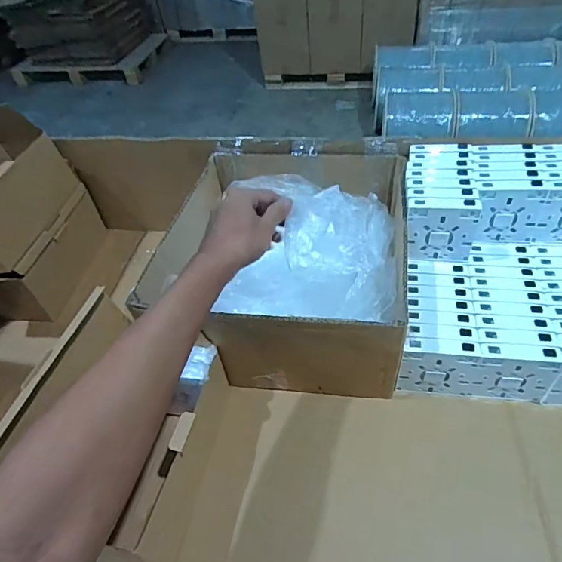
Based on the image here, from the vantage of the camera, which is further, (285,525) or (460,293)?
(460,293)

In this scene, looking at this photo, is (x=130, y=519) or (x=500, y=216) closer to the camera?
(x=130, y=519)

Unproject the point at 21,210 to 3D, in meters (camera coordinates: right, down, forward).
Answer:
(-0.366, -0.098, 0.618)

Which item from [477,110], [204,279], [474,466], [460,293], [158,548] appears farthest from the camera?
[477,110]

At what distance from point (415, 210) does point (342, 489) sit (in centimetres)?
33.5

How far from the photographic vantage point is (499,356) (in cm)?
45.8

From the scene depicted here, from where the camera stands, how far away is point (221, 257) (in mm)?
388

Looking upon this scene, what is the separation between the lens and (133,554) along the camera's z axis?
0.419 m

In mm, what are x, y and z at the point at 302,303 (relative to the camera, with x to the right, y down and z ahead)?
(29, 31, 546)

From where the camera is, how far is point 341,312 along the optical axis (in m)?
0.526

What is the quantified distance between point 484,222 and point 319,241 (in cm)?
25.0

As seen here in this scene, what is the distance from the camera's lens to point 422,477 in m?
0.463

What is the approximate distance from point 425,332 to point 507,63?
8.171 ft

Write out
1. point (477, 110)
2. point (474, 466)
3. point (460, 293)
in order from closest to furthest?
point (474, 466), point (460, 293), point (477, 110)

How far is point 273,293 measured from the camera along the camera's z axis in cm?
56.3

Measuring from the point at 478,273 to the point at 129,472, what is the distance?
46.4 centimetres

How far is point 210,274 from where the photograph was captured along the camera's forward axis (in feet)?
1.227

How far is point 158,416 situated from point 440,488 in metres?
0.327

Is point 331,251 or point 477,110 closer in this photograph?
point 331,251

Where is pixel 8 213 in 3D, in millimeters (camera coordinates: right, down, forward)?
(-374, -91, 601)

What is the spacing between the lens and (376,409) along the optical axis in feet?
1.710

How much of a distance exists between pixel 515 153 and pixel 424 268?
20.3 centimetres

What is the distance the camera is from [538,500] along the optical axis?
426 millimetres
